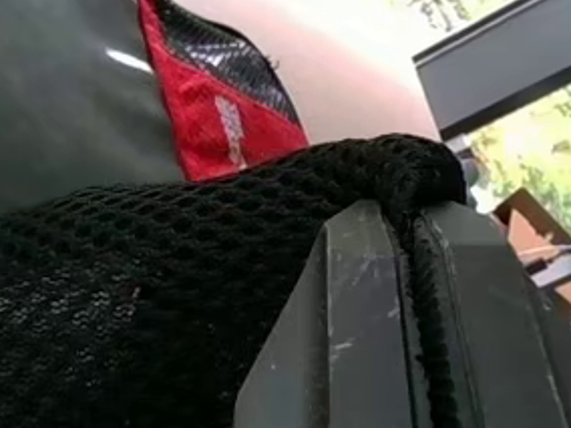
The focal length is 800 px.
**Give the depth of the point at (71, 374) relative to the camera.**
I'd estimate 10.7 cm.

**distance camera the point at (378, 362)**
Depth: 6.6 cm.

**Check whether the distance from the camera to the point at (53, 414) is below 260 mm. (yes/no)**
yes

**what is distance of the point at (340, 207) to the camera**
The point at (340, 207) sits about 10.1 cm away.

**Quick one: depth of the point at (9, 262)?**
Somewhere near 12.2 cm.

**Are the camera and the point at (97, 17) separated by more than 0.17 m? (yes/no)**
yes

